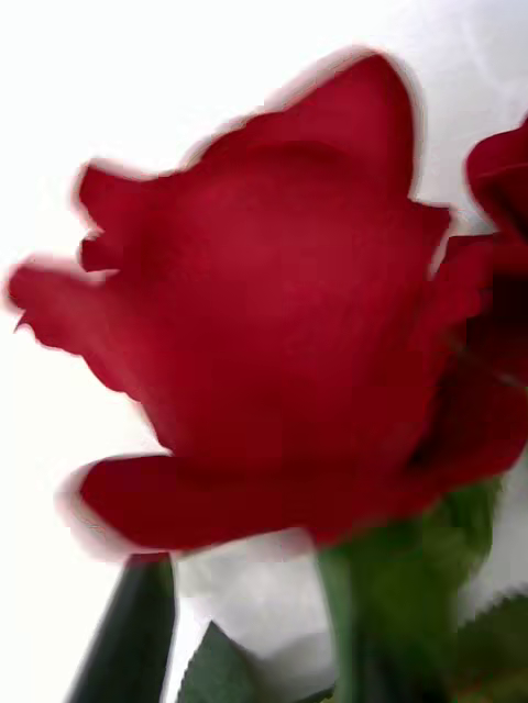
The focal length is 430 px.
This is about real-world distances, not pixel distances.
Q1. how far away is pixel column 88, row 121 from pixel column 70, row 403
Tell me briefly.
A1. I get 0.085 meters.

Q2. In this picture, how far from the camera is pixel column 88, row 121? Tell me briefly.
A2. It's roughly 0.128 meters from the lens.

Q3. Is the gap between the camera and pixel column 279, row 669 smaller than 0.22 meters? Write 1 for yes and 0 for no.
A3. 1

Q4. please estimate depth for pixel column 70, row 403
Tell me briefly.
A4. The camera is 0.129 meters from pixel column 70, row 403.

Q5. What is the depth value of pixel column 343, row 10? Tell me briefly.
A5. The depth is 0.118 meters.

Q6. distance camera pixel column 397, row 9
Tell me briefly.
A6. Somewhere near 0.116 meters.

